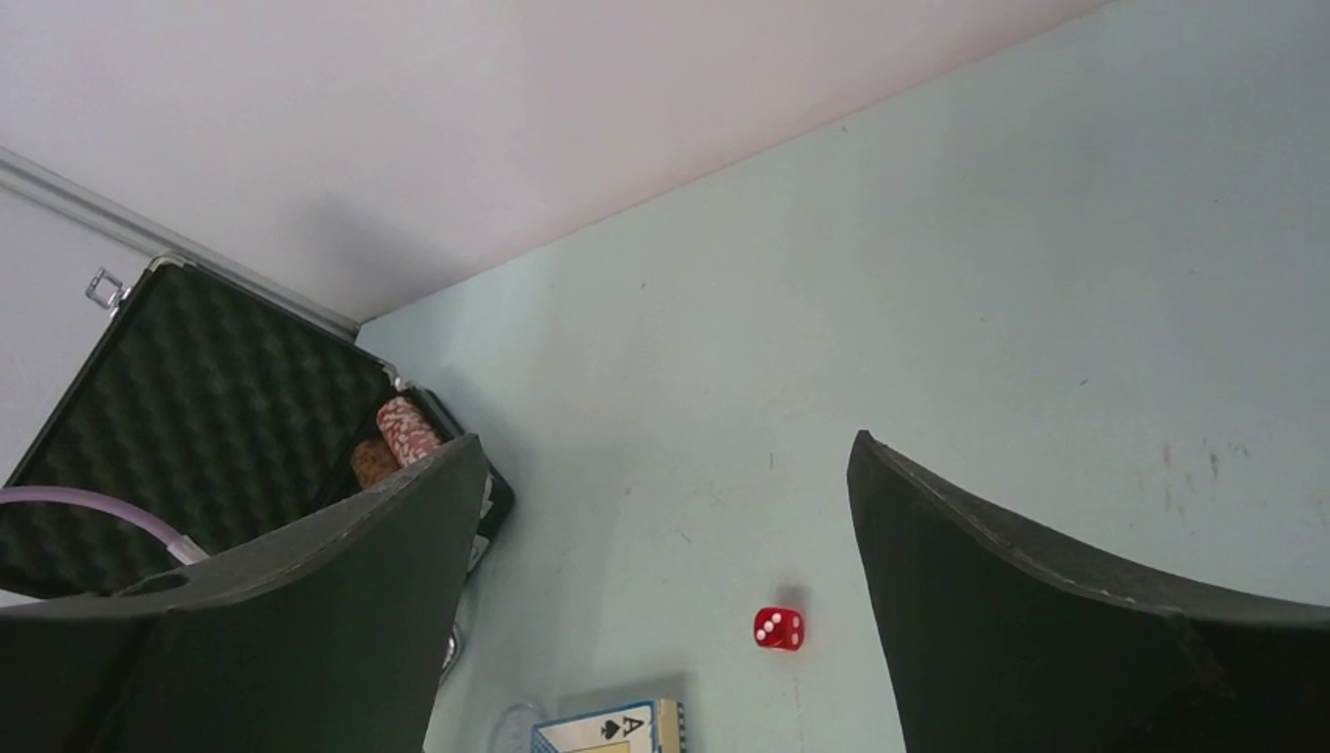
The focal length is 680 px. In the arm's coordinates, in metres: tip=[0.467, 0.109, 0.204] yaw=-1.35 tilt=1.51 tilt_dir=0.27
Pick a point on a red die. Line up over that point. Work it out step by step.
Red die: pixel (778, 623)
Spot straight below the gripper: (969, 625)
Error right in the image ≈ -0.079 m
Error up in the image ≈ 0.010 m
Image right, in the arm's axes = (cos(yaw), sin(yaw)) = (cos(-1.35), sin(-1.35)) = (0.219, -0.976)
Image up, in the arm's axes = (-sin(yaw), cos(yaw)) = (0.976, 0.219)
Move = error right × image right + error up × image up = -0.079 × (0.219, -0.976) + 0.010 × (0.976, 0.219) = (-0.008, 0.079) m
New position = tip + move = (0.467, 0.109) + (-0.008, 0.079) = (0.459, 0.188) m
Distance to move = √((-0.008)² + 0.079²) = 0.079 m
Lined up to begin with (within 0.02 m)? 0.079 ≥ 0.02, so no
